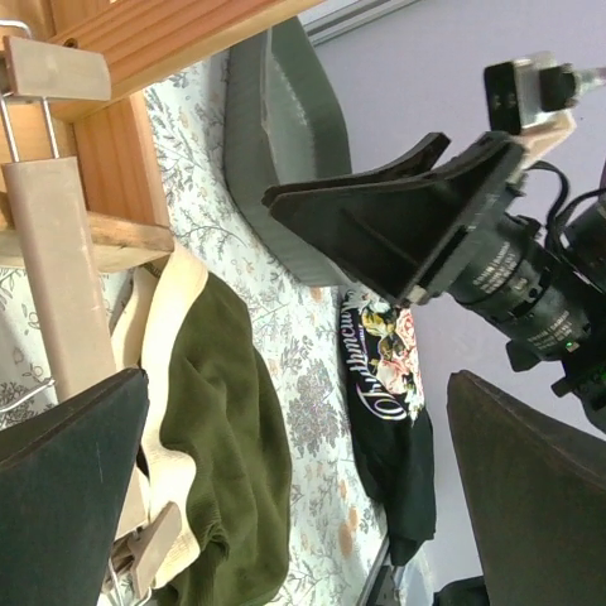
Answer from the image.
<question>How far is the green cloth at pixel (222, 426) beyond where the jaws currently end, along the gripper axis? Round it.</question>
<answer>0.10 m</answer>
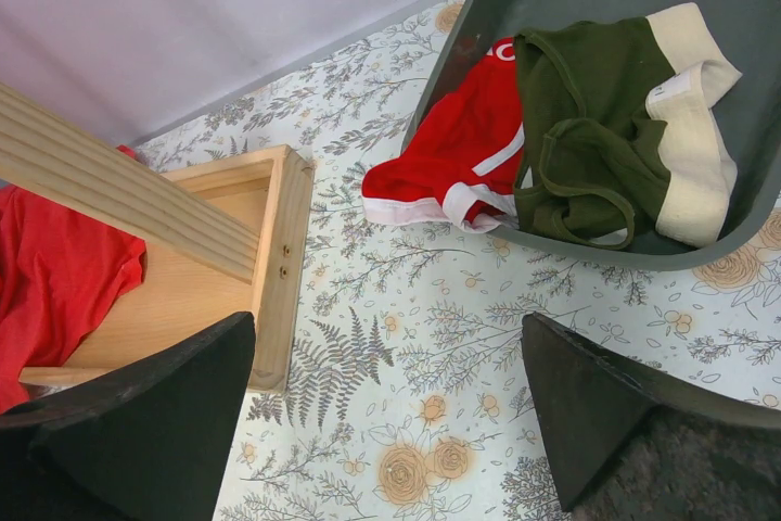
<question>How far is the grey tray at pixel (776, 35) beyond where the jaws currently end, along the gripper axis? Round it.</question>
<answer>0.27 m</answer>
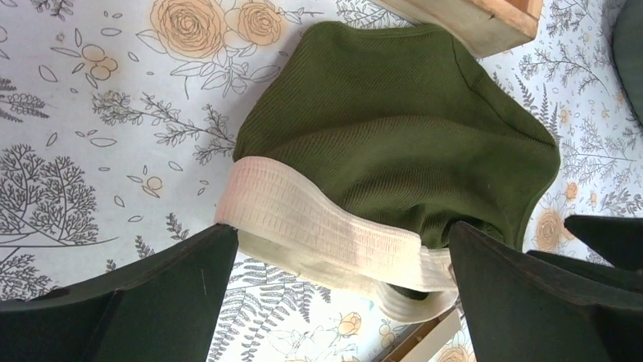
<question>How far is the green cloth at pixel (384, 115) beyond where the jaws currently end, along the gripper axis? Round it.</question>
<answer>0.11 m</answer>
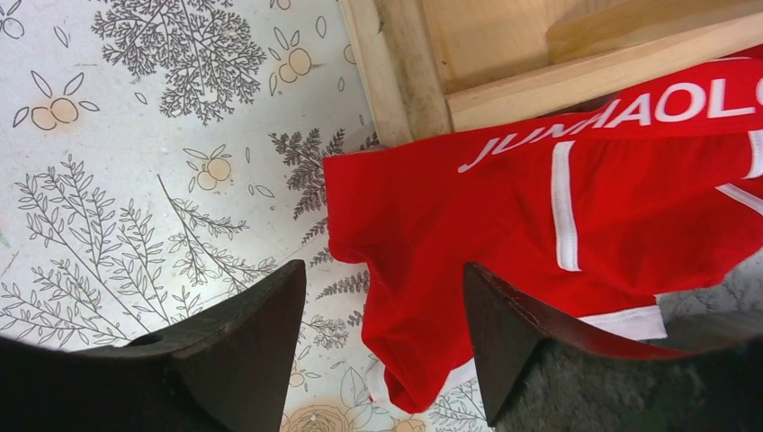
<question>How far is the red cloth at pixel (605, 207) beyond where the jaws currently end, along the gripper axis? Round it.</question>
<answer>0.06 m</answer>
